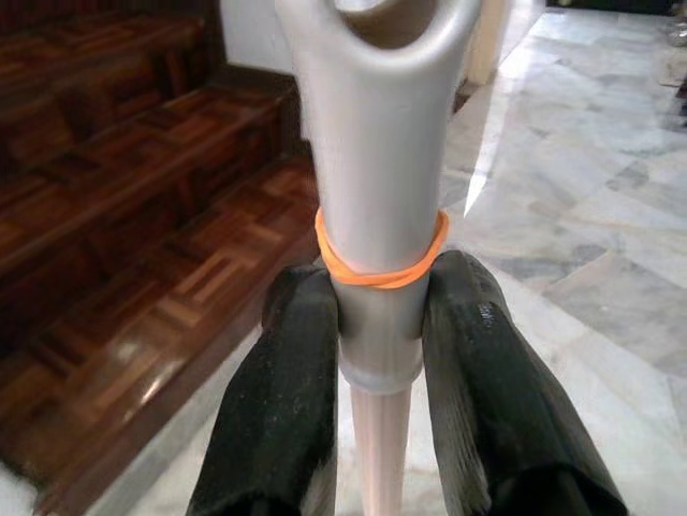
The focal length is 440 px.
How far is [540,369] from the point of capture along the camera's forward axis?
2.44 inches

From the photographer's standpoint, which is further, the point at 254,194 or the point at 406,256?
the point at 254,194

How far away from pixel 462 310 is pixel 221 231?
946mm

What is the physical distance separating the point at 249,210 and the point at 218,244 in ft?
0.423

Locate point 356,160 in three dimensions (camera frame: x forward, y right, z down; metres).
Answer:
(0.063, 0.001, -0.014)

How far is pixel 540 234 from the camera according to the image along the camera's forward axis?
1.260 meters

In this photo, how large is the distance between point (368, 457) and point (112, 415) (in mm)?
671

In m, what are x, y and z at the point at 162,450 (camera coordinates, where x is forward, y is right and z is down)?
(0.751, -0.320, 0.337)

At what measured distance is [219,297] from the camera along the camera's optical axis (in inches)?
32.94

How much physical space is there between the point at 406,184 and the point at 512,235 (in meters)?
1.278

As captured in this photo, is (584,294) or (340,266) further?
(584,294)

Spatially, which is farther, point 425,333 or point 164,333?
point 164,333

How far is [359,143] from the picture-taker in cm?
6.2

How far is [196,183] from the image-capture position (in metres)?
0.960

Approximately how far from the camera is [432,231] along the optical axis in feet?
0.249

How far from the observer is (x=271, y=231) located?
0.971m

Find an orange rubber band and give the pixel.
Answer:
(378, 278)

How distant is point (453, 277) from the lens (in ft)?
0.274
